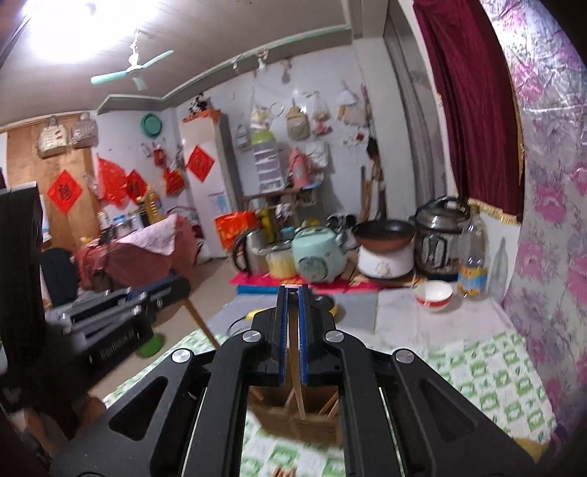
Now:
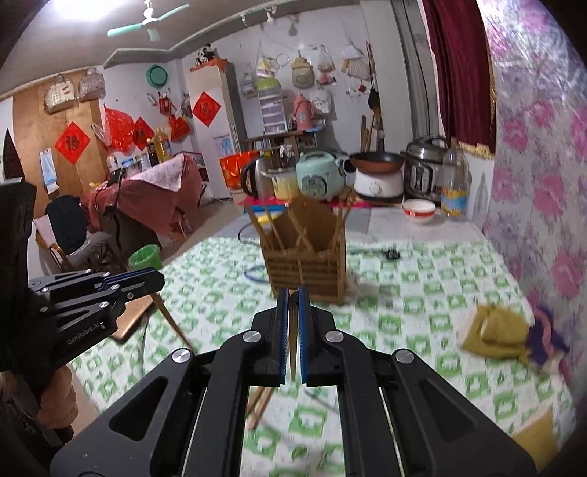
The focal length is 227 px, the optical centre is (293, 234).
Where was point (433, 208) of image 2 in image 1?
[450, 294]
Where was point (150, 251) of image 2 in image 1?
hidden
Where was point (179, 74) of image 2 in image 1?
[174, 124]
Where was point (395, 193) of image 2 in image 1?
[404, 270]
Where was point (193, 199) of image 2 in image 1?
[188, 261]
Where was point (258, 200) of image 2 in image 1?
[251, 277]
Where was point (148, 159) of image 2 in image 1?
[140, 217]
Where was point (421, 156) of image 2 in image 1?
[433, 225]
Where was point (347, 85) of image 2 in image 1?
[344, 134]
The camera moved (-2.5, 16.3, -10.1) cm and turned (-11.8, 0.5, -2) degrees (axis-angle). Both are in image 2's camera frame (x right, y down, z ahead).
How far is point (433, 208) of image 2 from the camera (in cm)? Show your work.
Match in image 1: (450, 294)
Lens distortion: too large to triangulate
Depth: about 65.5 cm
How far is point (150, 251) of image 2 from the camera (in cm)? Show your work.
Match in image 1: hidden, so can't triangulate
Depth: about 143.8 cm
